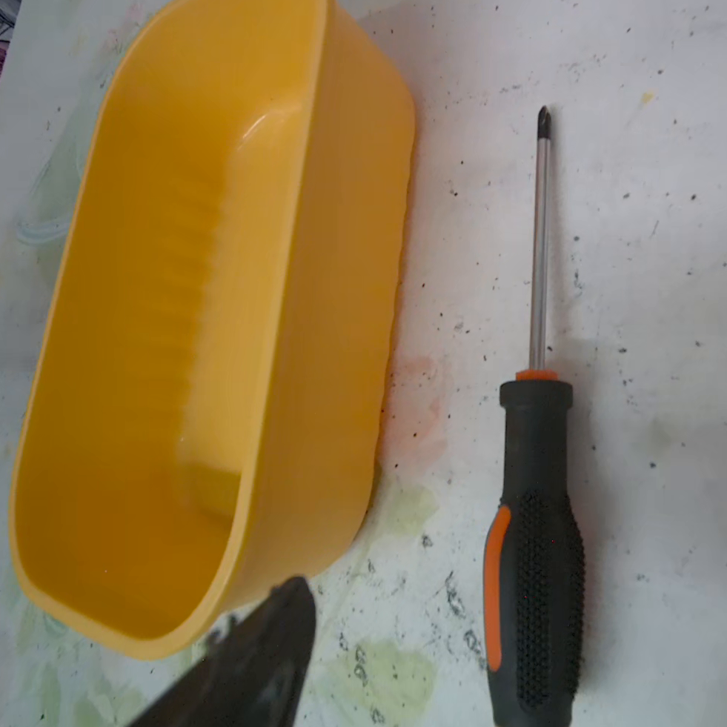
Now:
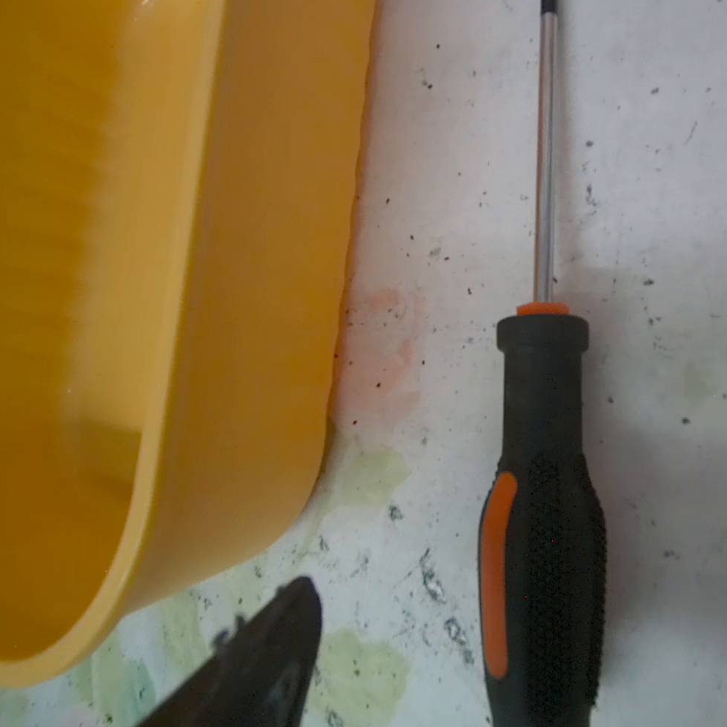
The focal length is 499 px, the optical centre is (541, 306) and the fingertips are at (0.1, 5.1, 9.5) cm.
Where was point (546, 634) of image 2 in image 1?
[532, 635]
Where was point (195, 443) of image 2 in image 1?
[280, 478]
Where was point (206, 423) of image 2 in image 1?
[287, 463]
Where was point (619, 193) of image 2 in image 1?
[599, 278]
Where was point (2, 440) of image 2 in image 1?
[136, 477]
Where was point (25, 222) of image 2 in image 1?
[157, 307]
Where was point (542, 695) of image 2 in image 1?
[528, 685]
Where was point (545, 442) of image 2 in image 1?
[534, 482]
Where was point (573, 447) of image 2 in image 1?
[558, 486]
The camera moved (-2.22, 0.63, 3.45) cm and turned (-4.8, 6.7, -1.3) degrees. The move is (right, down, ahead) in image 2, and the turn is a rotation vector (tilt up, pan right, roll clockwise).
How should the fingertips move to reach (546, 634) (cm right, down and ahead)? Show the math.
In image 1: (532, 635)
Lens distortion: small
Without the rotation = (532, 635) rotated by (4.8, -6.7, 1.3) degrees = (468, 580)
Parallax in x = 468 - 546 = -78 px
Pixels from centre = 468 - 541 = -73 px
Depth = (focal length * move right - pixels from centre * move ahead) / parallax = (499 * (-2.22) - (-73) * 3.45) / (-78) = (-1107.78 - (-251.85)) / (-78) = -855.93 / (-78) = 11.0 cm
Right of the camera: about 0.1 cm
Down from the camera: about 6.7 cm
Offset = (right, down, depth) - fingertips = (0.1, 6.7, 11.0) - (0.1, 5.1, 9.5) = (0.0, 1.6, 1.5) cm
Between the fingers? no
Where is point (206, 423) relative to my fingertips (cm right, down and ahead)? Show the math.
In image 1: (287, 463)
Lens distortion: small
Without the rotation = (287, 463) rotated by (4.8, -6.7, 1.3) degrees = (212, 421)
Parallax in x = 212 - 206 = 6 px, too small to triangulate
Depth: about 11.7 cm
Right of the camera: about -7.9 cm
Down from the camera: about 2.6 cm
Offset = (right, down, depth) - fingertips = (-7.9, 2.6, 11.7) - (0.1, 5.1, 9.5) = (-8.0, -2.5, 2.2) cm
Between the fingers? no
